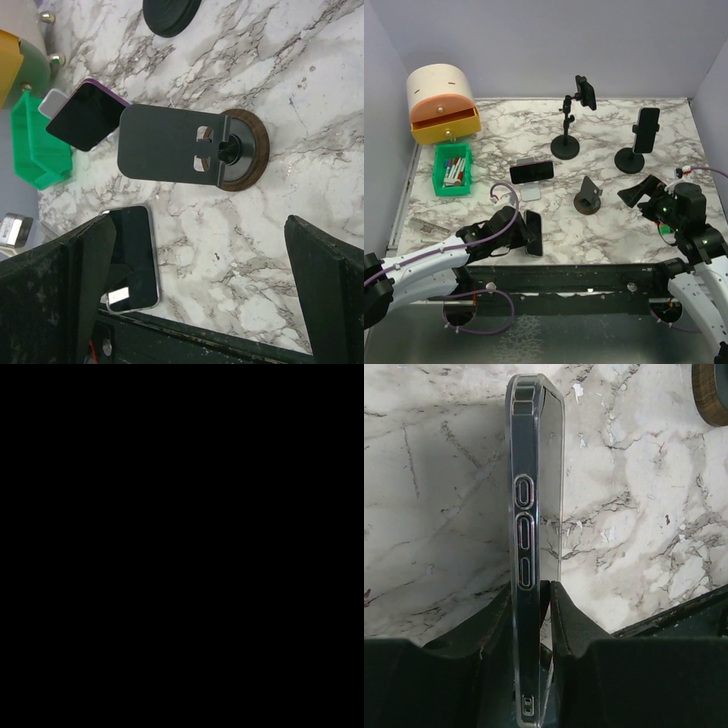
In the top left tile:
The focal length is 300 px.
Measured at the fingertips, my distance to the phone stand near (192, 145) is 14 centimeters.
